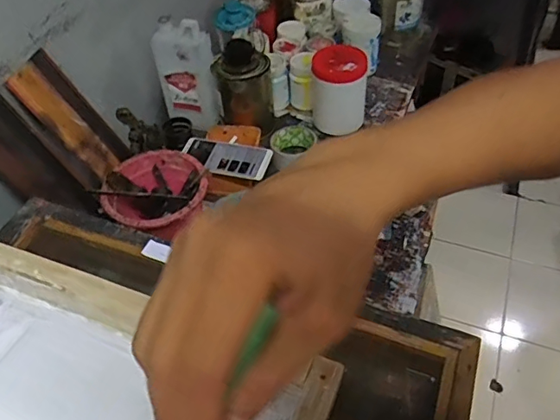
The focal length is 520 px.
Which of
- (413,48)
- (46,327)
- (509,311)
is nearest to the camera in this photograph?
(46,327)

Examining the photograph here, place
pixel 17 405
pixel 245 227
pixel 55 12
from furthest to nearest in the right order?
pixel 55 12 → pixel 17 405 → pixel 245 227

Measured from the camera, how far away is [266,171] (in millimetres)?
888

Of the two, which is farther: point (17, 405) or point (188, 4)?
point (188, 4)

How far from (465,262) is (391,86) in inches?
35.05

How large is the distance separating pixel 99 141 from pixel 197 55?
23.9cm

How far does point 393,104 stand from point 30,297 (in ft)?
2.558

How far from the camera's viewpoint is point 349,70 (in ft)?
3.035

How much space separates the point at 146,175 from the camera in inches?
32.42

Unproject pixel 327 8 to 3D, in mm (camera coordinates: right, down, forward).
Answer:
(103, -440, 1126)

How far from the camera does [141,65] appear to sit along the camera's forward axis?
1.026 metres

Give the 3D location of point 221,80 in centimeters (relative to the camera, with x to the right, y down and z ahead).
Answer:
(-10.8, -24.0, 95.9)

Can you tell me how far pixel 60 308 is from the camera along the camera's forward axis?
0.586 metres

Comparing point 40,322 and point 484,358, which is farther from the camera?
point 484,358

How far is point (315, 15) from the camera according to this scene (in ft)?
3.712

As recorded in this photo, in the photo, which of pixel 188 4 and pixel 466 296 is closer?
pixel 188 4

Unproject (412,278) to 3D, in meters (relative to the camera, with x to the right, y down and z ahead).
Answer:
(0.199, 0.103, 0.777)

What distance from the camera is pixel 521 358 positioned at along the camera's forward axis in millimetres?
1514

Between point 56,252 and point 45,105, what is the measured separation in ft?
0.766

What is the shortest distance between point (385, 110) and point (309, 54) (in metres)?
0.191

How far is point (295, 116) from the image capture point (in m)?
1.088

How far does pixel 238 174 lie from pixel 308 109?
296mm

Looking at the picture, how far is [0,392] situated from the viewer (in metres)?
0.523
